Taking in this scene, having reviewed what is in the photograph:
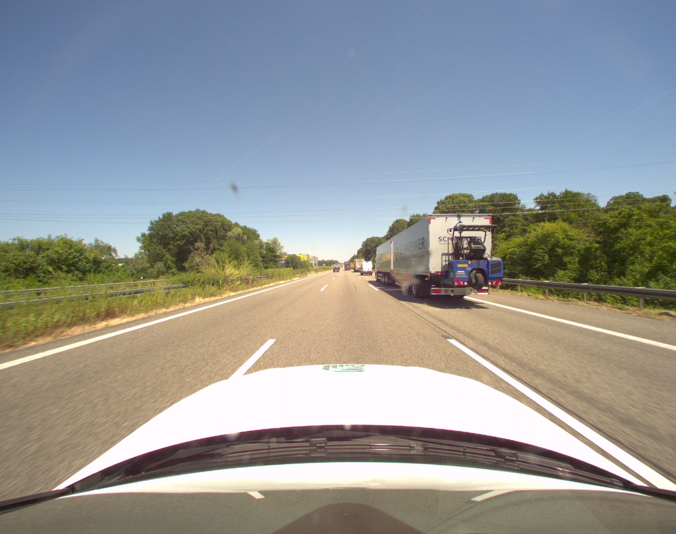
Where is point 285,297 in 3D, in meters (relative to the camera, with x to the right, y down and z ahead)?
(-2.72, 1.58, 13.72)

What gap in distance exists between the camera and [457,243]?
9.47 metres

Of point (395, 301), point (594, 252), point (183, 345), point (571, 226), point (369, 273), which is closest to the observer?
point (183, 345)

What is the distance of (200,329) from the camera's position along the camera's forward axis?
266 inches

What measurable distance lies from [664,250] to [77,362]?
1853 centimetres

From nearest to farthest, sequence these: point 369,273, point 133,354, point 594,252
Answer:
point 133,354, point 594,252, point 369,273

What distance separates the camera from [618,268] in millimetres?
11933

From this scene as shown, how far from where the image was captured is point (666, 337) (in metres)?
5.42

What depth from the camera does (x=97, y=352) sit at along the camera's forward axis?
4.97m

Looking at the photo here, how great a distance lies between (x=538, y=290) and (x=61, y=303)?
21.3 metres

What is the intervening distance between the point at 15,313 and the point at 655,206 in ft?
76.0

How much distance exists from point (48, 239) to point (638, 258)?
1899 inches

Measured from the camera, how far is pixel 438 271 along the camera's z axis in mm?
9433

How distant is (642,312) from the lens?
8274 mm

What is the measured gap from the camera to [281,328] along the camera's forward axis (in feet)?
22.1

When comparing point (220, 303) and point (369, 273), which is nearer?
point (220, 303)

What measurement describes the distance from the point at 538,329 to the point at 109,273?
43.3 meters

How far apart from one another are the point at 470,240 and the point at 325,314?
5.49 m

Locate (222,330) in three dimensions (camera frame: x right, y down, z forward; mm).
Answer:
(-2876, 1553, 6586)

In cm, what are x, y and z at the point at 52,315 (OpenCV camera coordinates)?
(-684, 114, 639)

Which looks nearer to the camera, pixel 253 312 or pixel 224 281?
pixel 253 312

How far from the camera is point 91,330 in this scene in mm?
6910

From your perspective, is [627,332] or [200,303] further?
[200,303]
